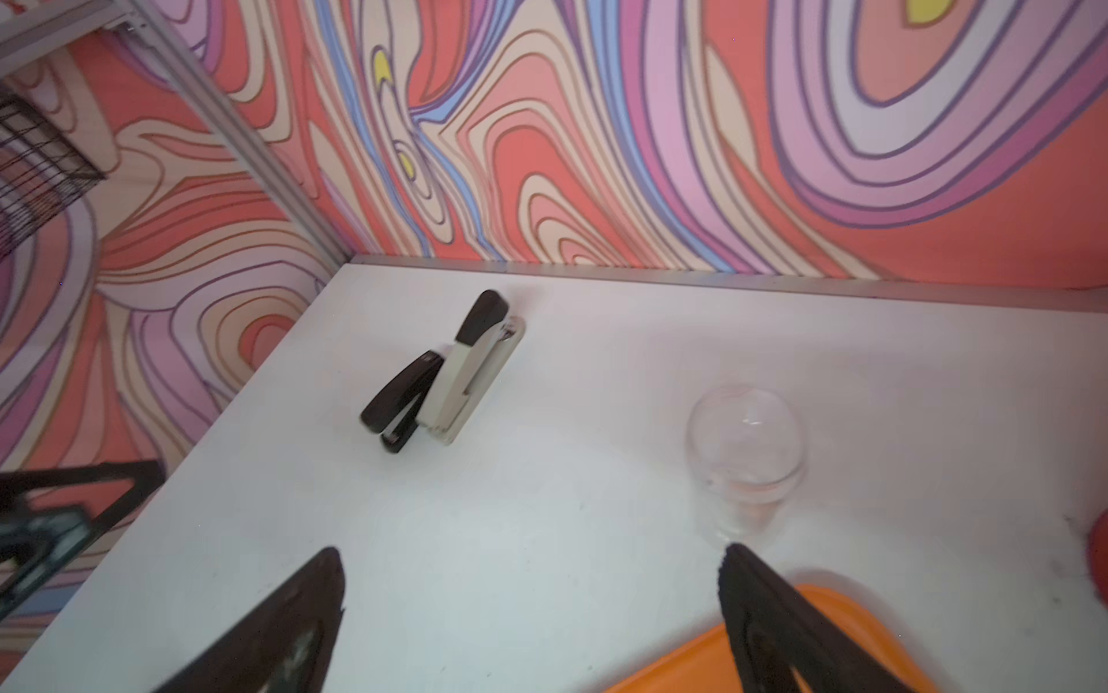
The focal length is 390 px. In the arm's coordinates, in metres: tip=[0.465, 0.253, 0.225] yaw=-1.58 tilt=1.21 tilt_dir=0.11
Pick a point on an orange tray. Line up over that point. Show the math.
Orange tray: pixel (698, 667)
Where the gripper would land: (637, 660)
Gap right in the image ≈ 0.036 m
Gap up in the image ≈ -0.005 m
Image right, in the arm's axes = (cos(yaw), sin(yaw)) = (cos(-1.58), sin(-1.58)) = (-0.009, -1.000)
Image up, in the arm's axes = (-sin(yaw), cos(yaw)) = (1.000, -0.009)
Move = gap right × image right + gap up × image up = 0.036 × (-0.009, -1.000) + (-0.005) × (1.000, -0.009) = (-0.005, -0.036) m
New position = tip + move = (0.465, 0.253) + (-0.005, -0.036) = (0.460, 0.217) m
Distance to move = √((-0.005)² + (-0.036)²) = 0.036 m
Already lined up (within 0.02 m)? 0.036 ≥ 0.02, so no
